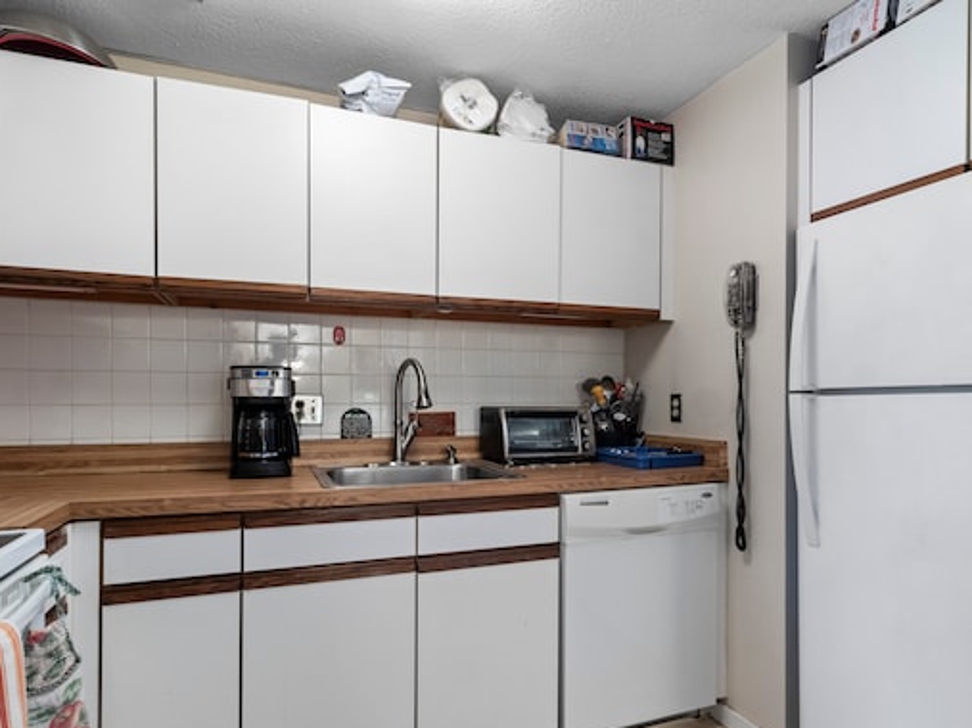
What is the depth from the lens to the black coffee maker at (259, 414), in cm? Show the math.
Opposite edges: (262, 364), (265, 478)
Actual size parallel to the image plane ≈ 36.9 cm
Apparent size = √((265 - 262)² + (478 - 364)²) = 114 px
Focal length ≈ 580 px
Distance = focal length × actual size / apparent size = 580 × 36.9 / 114 = 187.7 cm
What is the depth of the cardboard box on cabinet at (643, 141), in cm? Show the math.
Opposite edges: (619, 138), (674, 138)
Actual size parallel to the image plane ≈ 21.7 cm
Apparent size = 674 - 619 = 55 px
Distance = focal length × actual size / apparent size = 580 × 21.7 / 55 = 228.8 cm
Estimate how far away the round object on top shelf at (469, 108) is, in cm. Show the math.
Opposite edges: (439, 105), (499, 105)
Actual size parallel to the image plane ≈ 20.8 cm
Apparent size = 499 - 439 = 60 px
Distance = focal length × actual size / apparent size = 580 × 20.8 / 60 = 201.1 cm
